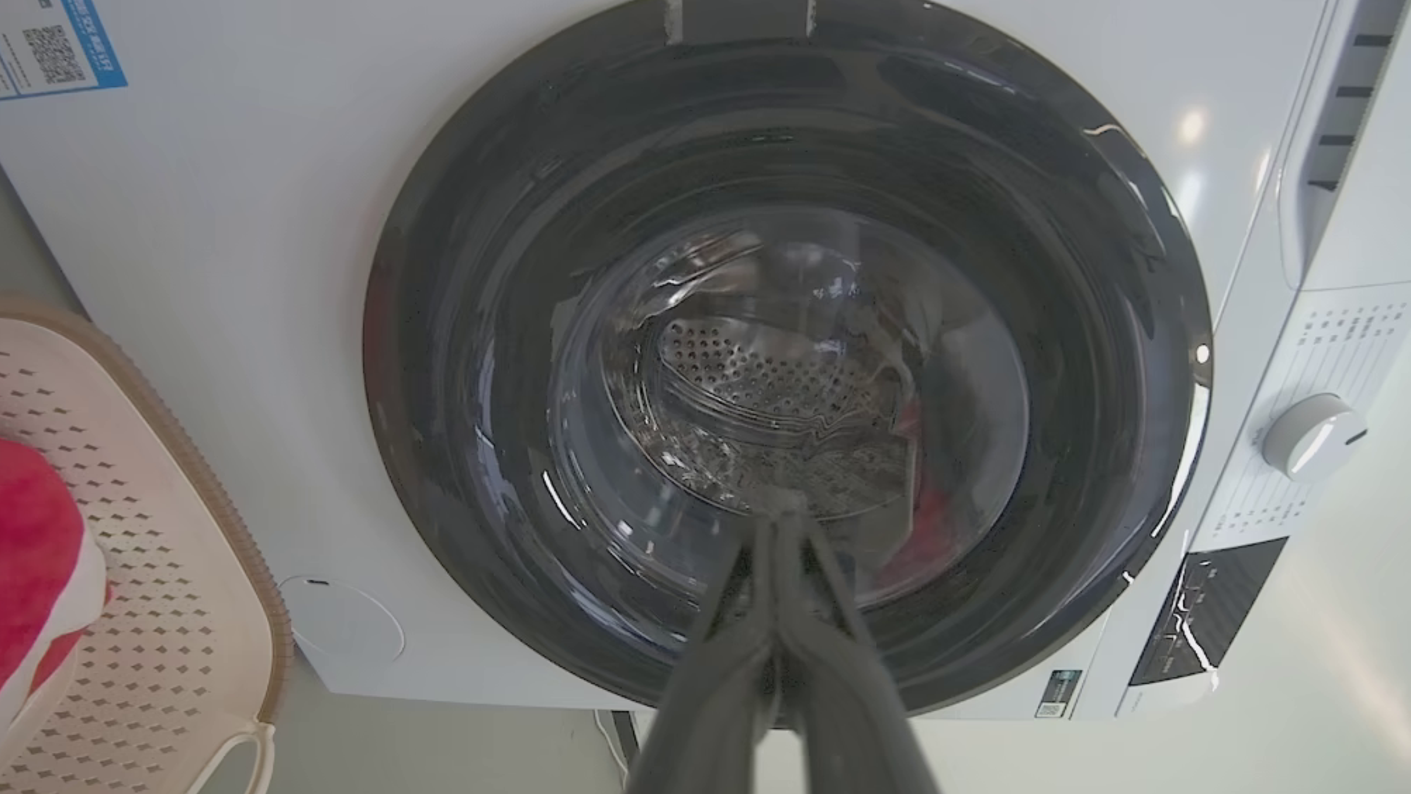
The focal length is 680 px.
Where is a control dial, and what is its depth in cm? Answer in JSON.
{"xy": [1314, 435], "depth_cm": 39.5}
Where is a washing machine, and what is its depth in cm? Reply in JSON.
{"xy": [590, 245], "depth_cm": 35.8}
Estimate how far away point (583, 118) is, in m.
0.31
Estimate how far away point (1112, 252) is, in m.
0.32
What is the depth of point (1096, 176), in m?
0.31
